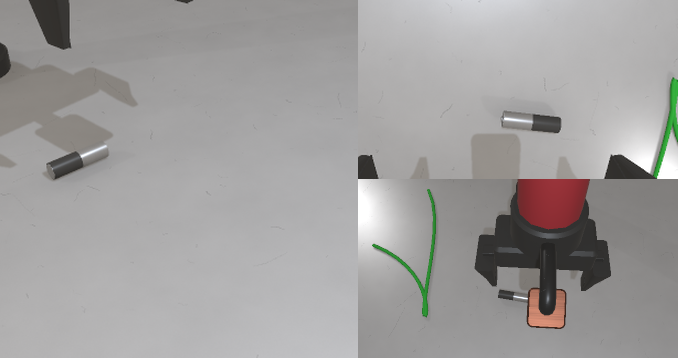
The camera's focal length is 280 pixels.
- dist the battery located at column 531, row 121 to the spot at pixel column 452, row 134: 0.072 meters
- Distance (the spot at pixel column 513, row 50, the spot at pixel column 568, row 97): 0.064 meters
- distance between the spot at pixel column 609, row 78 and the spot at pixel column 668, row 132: 0.096 meters
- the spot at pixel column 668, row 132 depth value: 0.258 meters
